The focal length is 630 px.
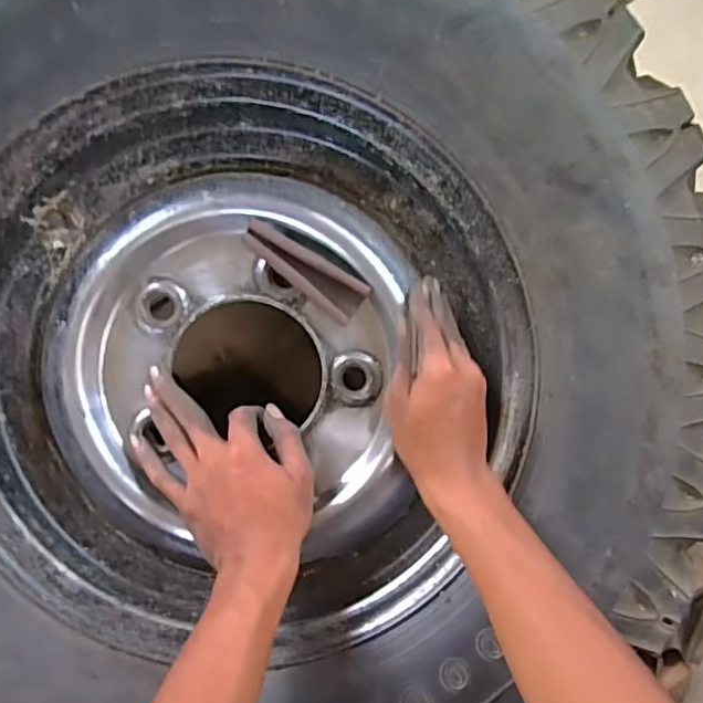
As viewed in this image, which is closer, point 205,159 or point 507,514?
point 507,514

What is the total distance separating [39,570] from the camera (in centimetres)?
48.3

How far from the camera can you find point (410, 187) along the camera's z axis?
528mm

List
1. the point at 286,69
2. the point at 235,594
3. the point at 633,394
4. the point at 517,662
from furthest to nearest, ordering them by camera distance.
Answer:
1. the point at 286,69
2. the point at 633,394
3. the point at 235,594
4. the point at 517,662

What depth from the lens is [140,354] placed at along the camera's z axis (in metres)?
0.516

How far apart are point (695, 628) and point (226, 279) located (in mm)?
473

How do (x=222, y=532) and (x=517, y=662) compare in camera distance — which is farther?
(x=222, y=532)

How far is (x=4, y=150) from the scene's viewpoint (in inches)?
19.41

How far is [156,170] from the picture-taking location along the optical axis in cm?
54.3

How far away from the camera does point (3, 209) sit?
503 millimetres

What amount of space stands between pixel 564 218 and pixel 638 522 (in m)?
0.231

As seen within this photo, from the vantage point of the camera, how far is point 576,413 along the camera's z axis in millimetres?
461

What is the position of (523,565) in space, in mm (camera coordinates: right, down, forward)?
(112, 138, 382)

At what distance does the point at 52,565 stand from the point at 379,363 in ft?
0.951

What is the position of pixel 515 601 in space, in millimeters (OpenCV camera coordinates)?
(106, 161, 376)

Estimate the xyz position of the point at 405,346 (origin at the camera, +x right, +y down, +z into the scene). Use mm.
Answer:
(42, -1, 469)

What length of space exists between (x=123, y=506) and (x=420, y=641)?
24.8cm

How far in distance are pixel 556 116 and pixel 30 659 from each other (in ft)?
1.740

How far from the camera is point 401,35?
47.3cm

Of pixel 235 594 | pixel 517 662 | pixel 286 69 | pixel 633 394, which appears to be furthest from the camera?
pixel 286 69

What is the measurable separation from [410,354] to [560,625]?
0.213 meters

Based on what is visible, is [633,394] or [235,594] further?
[633,394]

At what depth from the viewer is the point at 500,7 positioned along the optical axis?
18.35 inches
